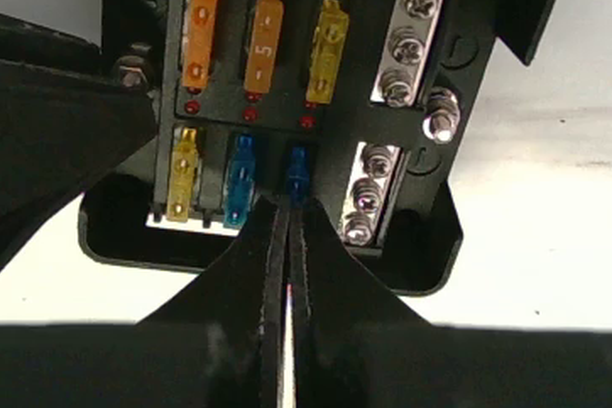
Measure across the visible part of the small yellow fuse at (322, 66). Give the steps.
Physical span ≈ 2.1 cm
Opposite edges: (315, 103), (337, 0)
Span in the image = √((337 − 315)² + (103 − 0)²) = 105 px
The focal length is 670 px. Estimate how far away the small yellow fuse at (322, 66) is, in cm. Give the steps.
Distance = focal length × physical span / span in the image = 670 × 2.1 / 105 = 13.4 cm
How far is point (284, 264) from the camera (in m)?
0.101
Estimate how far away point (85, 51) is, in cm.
14.6
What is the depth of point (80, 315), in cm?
21.5
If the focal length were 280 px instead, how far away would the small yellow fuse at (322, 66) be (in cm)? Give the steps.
Distance = focal length × physical span / span in the image = 280 × 2.1 / 105 = 5.6 cm
